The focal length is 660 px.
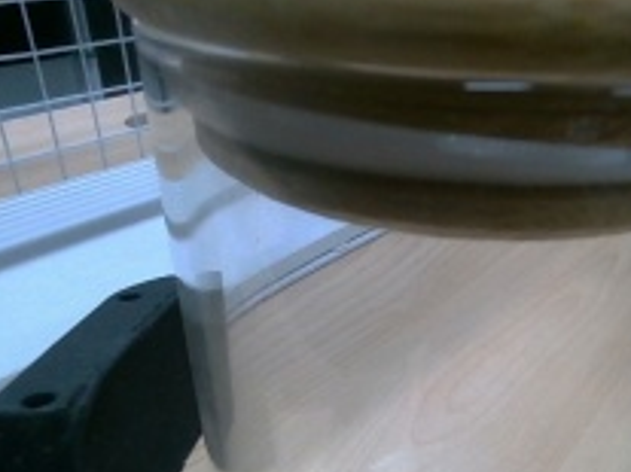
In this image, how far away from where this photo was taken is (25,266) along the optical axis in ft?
1.012

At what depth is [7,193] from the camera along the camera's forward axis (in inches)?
16.90

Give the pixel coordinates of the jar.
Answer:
[477,366]

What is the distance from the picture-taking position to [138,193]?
37.8 centimetres

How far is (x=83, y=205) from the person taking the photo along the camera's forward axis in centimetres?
36.6

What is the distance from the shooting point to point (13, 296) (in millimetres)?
287
